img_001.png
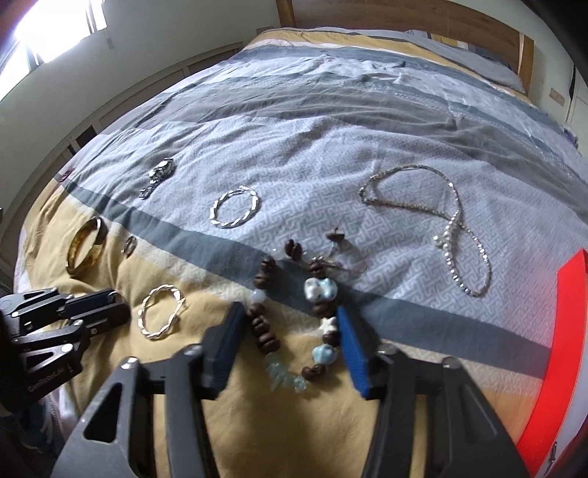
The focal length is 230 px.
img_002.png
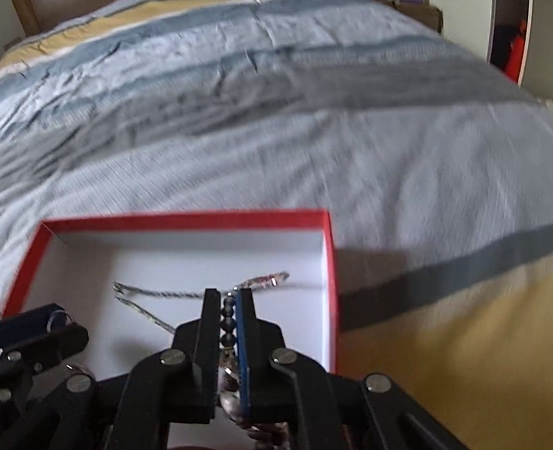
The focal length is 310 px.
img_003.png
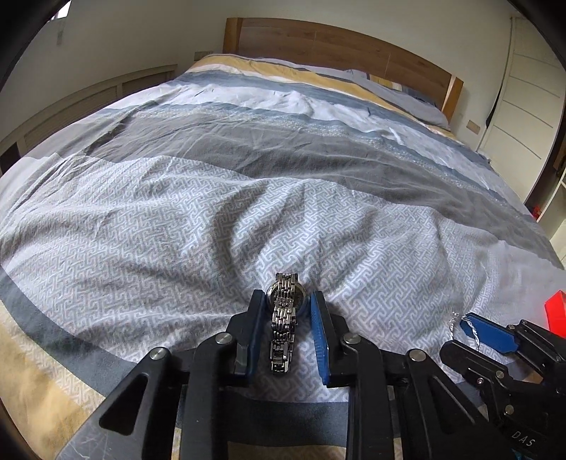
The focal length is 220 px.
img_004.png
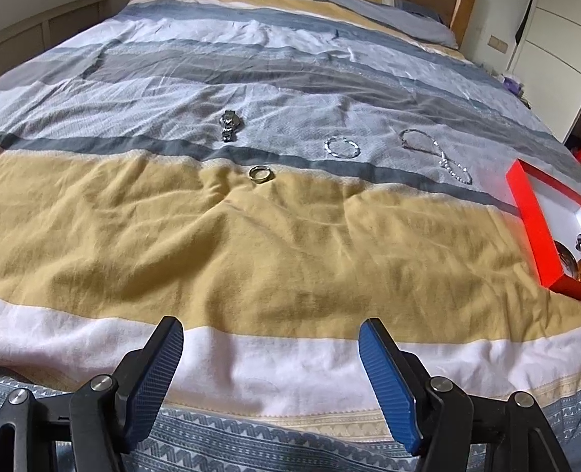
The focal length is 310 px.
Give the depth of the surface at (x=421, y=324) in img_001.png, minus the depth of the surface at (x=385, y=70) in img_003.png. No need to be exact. -99 centimetres
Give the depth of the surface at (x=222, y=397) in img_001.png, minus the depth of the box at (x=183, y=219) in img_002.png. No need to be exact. -9 centimetres
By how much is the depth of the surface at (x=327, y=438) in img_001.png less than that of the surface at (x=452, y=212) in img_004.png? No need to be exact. 22 centimetres
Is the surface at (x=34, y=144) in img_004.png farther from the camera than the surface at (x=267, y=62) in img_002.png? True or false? false
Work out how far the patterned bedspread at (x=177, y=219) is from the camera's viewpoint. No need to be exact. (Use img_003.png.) 13 centimetres
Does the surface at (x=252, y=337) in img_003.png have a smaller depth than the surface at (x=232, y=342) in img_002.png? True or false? true
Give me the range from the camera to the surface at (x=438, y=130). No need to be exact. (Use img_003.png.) 95 centimetres
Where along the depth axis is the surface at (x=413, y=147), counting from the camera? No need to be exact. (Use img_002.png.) 24 centimetres
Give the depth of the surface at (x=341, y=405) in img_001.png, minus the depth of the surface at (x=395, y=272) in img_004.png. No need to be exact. -13 centimetres
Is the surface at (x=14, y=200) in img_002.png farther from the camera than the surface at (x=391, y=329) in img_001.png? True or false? true
